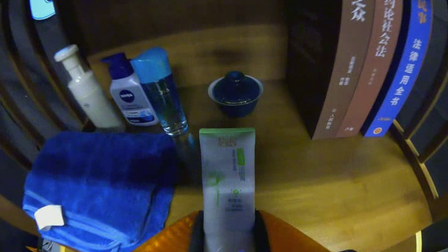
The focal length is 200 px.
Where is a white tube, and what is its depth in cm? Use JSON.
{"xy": [227, 142], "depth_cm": 13.4}
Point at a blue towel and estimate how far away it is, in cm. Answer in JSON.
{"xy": [103, 174], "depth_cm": 16.6}
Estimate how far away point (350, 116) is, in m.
0.212
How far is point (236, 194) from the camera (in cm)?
12.8
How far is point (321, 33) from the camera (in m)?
0.160
